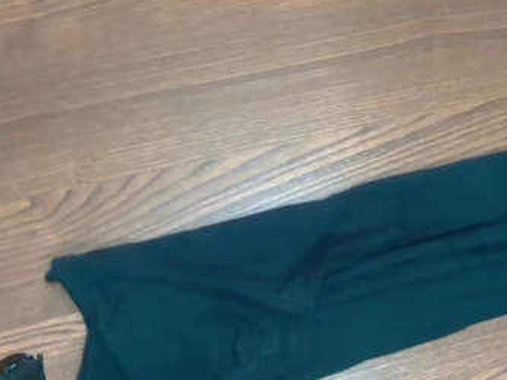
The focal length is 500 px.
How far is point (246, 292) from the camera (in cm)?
47.8
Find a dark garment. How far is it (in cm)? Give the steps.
Position in the image: (237, 307)
Edges: (328, 199), (375, 356)
Apparent span = sqrt((375 - 328)^2 + (356 - 199)^2) = 164 px
Physical span ≈ 16.3 cm
Distance = focal length * physical span / apparent span = 500 * 16.3 / 164 = 49.7 cm
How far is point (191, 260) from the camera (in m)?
0.48
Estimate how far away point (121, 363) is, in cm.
44.0
